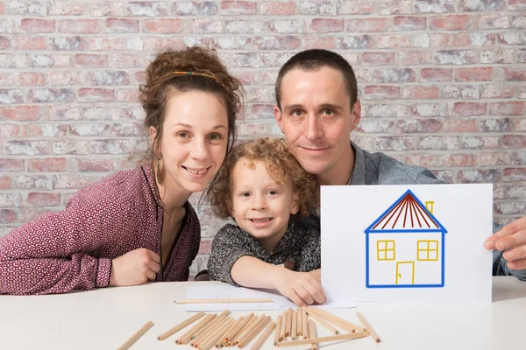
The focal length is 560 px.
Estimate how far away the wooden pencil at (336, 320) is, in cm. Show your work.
Edges: (306, 307), (366, 333)
Physical size parallel to the image plane ~ 14.1 cm
Apparent size = sqrt((366 - 306)**2 + (333 - 307)**2) = 65 px
Depth = focal length * physical size / apparent size = 560 * 14.1 / 65 = 121.5 cm
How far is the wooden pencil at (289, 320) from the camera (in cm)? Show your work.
Edges: (290, 308), (287, 336)
Physical size parallel to the image plane ~ 6.0 cm
Apparent size = sqrt((290 - 287)**2 + (336 - 308)**2) = 28 px
Depth = focal length * physical size / apparent size = 560 * 6.0 / 28 = 120.0 cm
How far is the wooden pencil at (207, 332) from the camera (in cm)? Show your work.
Edges: (192, 346), (225, 315)
Physical size parallel to the image plane ~ 9.3 cm
Apparent size = sqrt((225 - 192)**2 + (346 - 315)**2) = 45 px
Depth = focal length * physical size / apparent size = 560 * 9.3 / 45 = 115.7 cm
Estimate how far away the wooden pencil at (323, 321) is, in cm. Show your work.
Edges: (306, 309), (337, 333)
Physical size parallel to the image plane ~ 8.5 cm
Apparent size = sqrt((337 - 306)**2 + (333 - 309)**2) = 39 px
Depth = focal length * physical size / apparent size = 560 * 8.5 / 39 = 122.1 cm
